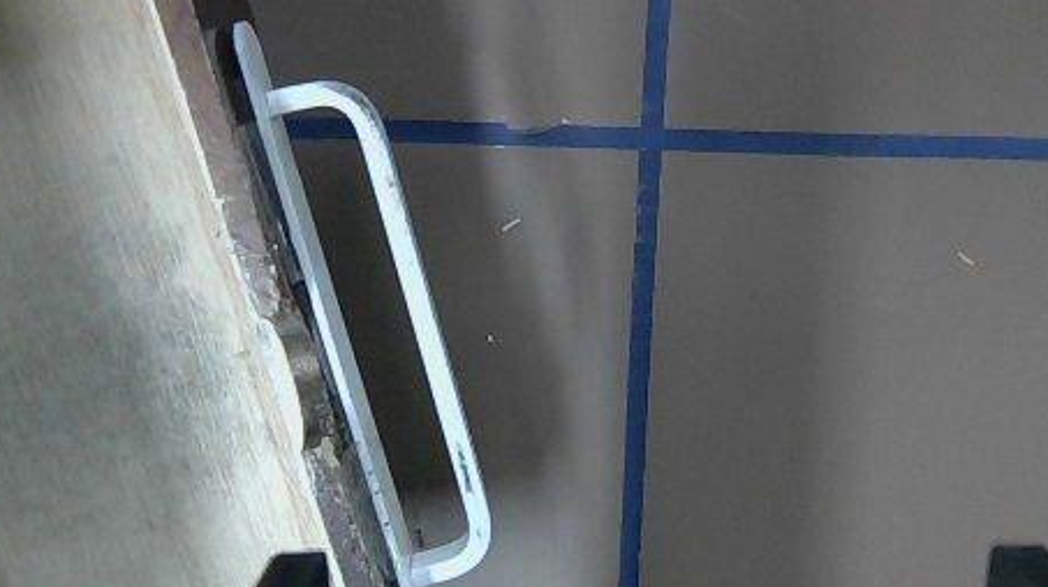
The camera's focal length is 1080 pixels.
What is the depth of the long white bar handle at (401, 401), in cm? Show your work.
True size ≈ 16.1 cm
Edges: (308, 85), (454, 579)
Size in pixels = √((454 - 308)² + (579 - 85)²) = 515 px
Distance from the camera = focal length · true size / size in pixels = 1080 · 16.1 / 515 = 33.8 cm
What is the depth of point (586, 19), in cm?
46.4
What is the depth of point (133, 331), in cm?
36.9
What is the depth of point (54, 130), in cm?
35.4
